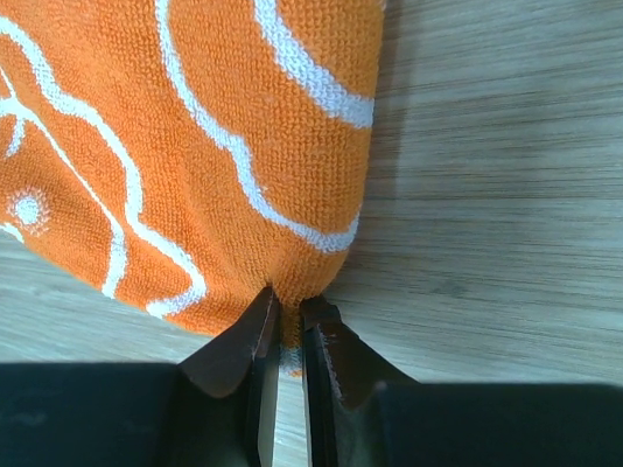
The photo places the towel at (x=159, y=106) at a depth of 13.1 cm.
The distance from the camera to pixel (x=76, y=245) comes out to 17.0 cm.
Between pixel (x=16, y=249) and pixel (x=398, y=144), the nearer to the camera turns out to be pixel (x=398, y=144).
